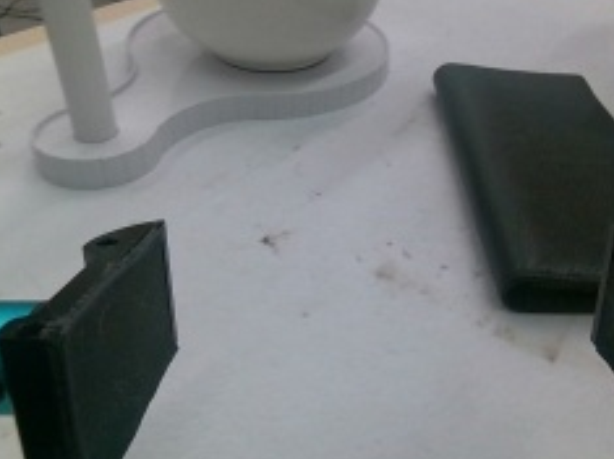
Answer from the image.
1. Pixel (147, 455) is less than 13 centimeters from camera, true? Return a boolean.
false
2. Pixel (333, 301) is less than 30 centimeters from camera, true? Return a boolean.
true
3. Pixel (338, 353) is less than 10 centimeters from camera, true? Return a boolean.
false
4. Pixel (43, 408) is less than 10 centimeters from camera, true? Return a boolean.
true
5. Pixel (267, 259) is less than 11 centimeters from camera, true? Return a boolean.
false
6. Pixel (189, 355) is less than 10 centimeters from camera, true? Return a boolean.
false
